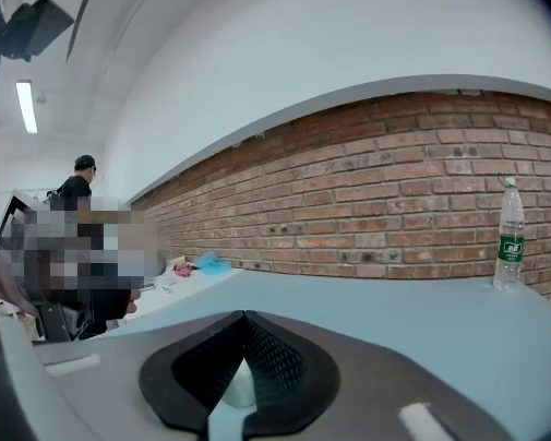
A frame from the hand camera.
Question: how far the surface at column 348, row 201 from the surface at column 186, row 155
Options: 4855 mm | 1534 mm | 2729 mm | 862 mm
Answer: 862 mm

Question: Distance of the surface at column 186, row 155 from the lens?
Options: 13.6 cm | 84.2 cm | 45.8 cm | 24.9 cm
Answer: 84.2 cm

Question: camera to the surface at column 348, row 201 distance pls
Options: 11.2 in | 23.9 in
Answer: 23.9 in

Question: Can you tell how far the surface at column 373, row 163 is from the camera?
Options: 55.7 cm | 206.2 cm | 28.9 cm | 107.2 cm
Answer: 55.7 cm

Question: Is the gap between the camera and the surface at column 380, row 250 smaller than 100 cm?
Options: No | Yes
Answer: Yes

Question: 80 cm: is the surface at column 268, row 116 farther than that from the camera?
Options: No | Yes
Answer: No

